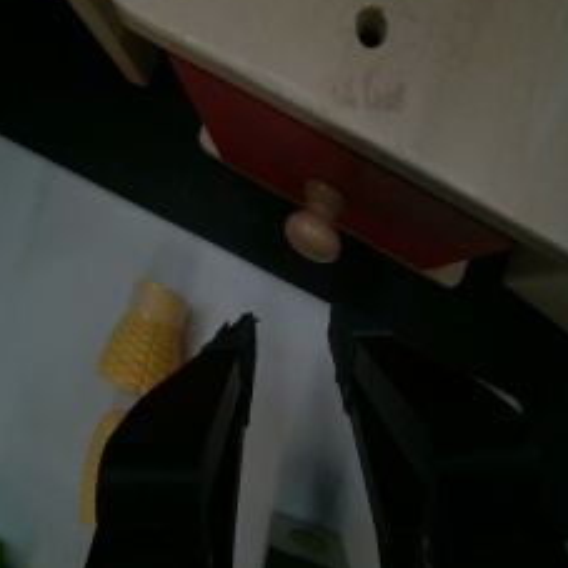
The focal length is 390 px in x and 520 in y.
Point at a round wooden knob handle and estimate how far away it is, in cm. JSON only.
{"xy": [311, 231], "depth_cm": 16.9}
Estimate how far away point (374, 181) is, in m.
0.143
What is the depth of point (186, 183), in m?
0.230
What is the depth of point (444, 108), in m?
0.117
